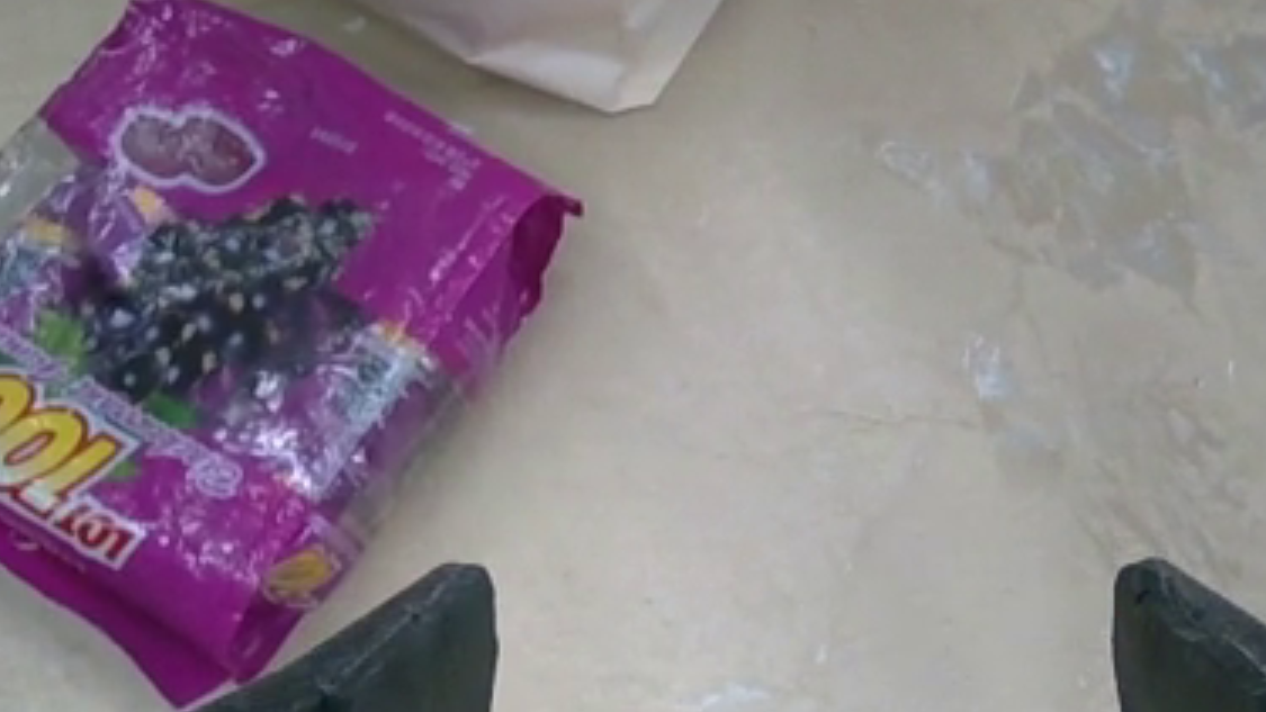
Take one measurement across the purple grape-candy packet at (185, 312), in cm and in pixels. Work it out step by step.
Physical size ≈ 16.1 cm
Opposite edges: (6, 566), (357, 71)
Apparent size = √((357 - 6)² + (566 - 71)²) = 607 px
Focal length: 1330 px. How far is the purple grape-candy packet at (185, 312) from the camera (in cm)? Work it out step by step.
Depth = focal length × physical size / apparent size = 1330 × 16.1 / 607 = 35.3 cm
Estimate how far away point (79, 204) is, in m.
0.359
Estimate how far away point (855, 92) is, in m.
0.461
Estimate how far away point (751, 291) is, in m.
0.431
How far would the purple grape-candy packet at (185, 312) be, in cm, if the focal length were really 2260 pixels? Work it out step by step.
Depth = focal length × physical size / apparent size = 2260 × 16.1 / 607 = 59.9 cm
